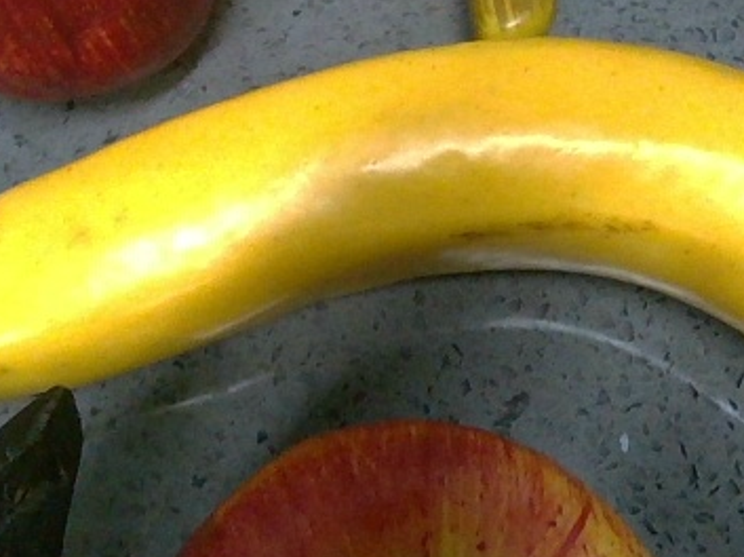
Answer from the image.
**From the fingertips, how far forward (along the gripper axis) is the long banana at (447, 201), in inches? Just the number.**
1.6

